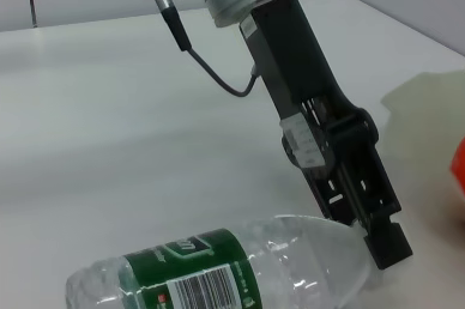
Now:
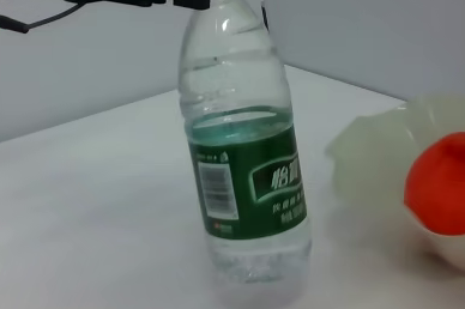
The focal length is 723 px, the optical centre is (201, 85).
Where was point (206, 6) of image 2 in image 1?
moved
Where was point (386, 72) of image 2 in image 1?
[460, 27]
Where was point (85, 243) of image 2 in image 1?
[130, 141]
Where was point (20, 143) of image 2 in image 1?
[82, 28]
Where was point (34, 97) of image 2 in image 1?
out of view
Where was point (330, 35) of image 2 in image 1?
out of view
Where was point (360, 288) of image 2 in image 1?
hidden
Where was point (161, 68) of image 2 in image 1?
out of view
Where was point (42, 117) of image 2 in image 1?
[106, 7]
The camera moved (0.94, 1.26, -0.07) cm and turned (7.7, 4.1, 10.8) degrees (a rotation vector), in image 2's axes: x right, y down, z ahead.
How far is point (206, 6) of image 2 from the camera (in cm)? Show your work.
In image 1: it moved, so can't triangulate
Depth ≈ 39.7 cm
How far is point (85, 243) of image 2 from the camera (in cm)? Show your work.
In image 1: (130, 141)
Lens distortion: small
With the camera's turn undone = (130, 141) rotated by (-7.7, -4.1, -10.8) degrees = (97, 259)
Shift in y = 259 − 243 = 16 px
Pixels from centre = 259 − 85 = 174 px
Depth = (focal length × move down − pixels from centre × move ahead) ÷ shift = (723 × 1.26 − 174 × (-0.07)) ÷ 16 = (910.98 − (-12.18)) ÷ 16 = 923.16 ÷ 16 = 57.7 cm
